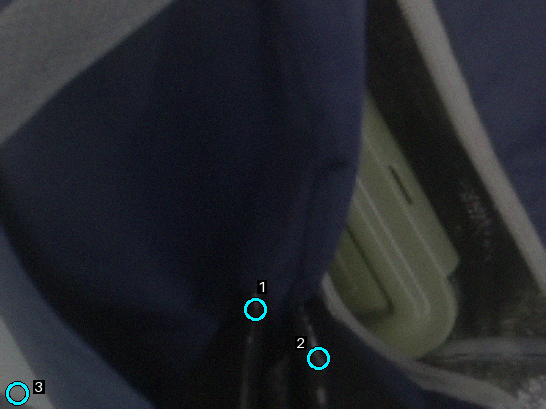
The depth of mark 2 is 0.09 meters.
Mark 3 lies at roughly 0.26 meters from the camera.
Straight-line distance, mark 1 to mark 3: 0.20 meters.
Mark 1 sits 0.11 meters from the camera.
